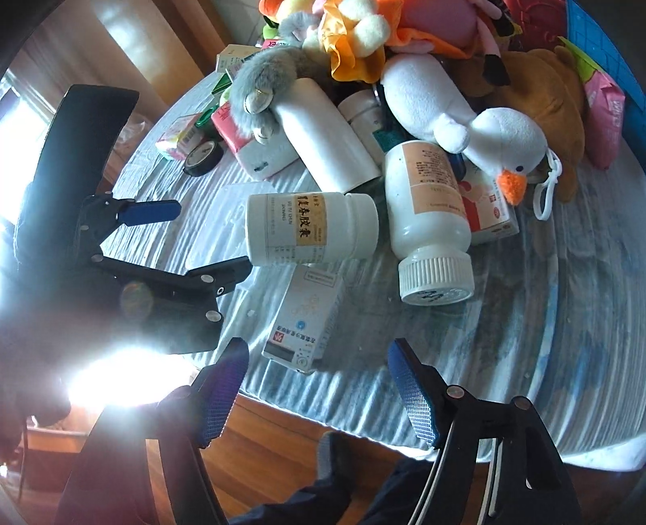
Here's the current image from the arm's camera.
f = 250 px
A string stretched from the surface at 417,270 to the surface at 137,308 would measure 13.1 centimeters.
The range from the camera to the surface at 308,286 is 14.6 centimeters.
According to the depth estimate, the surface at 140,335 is 8.2 centimeters from the camera.
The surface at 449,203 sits 12.0 centimeters from the camera.
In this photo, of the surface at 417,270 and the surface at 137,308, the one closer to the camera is the surface at 137,308.
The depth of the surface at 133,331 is 7.8 centimeters.
